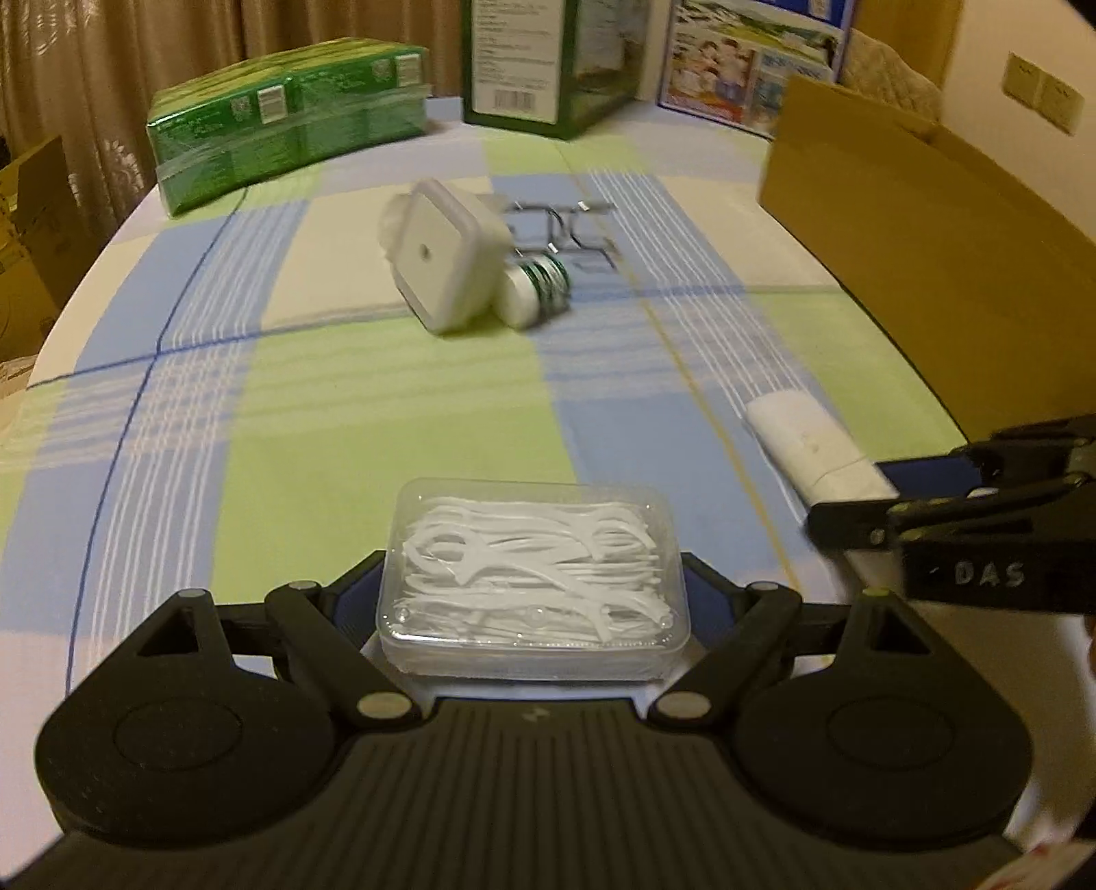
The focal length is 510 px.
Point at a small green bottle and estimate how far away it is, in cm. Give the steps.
Location: (539, 289)
Edge pixels: (497, 305), (568, 275)
Span in the image = √((568 - 497)² + (305 - 275)²) = 77 px
True span ≈ 4.0 cm
Depth = focal length × true span / span in the image = 510 × 4.0 / 77 = 26.5 cm
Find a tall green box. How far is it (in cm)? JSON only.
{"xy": [548, 63], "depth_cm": 38.6}
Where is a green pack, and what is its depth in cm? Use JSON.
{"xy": [289, 130], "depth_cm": 35.4}
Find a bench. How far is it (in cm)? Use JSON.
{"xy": [342, 383], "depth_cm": 22.8}
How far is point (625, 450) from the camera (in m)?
0.211
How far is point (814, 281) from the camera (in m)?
0.315
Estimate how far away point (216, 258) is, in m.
0.298
